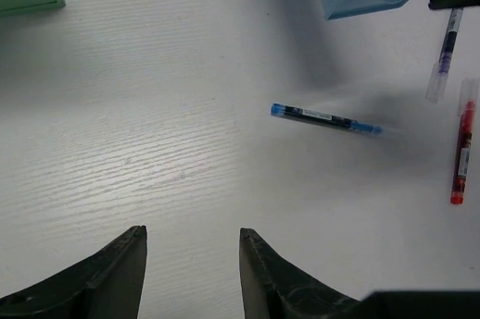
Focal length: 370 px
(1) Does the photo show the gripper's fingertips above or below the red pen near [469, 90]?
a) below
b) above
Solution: a) below
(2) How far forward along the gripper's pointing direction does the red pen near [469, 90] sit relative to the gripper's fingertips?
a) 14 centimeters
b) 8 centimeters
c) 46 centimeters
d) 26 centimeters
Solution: d) 26 centimeters
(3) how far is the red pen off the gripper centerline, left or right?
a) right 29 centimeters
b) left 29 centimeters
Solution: a) right 29 centimeters
